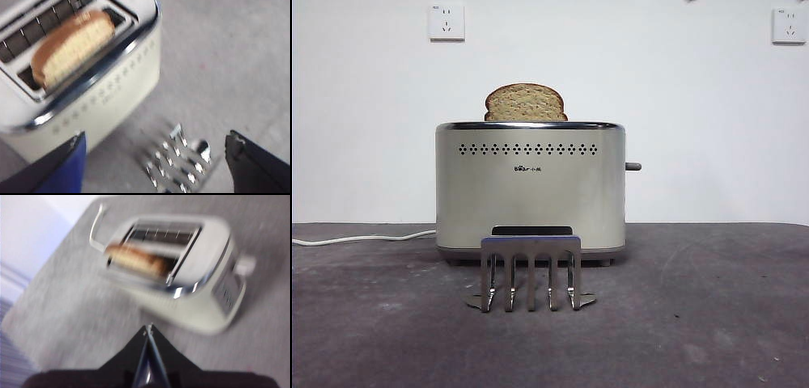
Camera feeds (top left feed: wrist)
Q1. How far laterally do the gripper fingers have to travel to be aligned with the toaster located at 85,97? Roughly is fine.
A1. Left: 82 millimeters

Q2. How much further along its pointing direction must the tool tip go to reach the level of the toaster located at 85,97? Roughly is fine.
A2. 241 millimeters

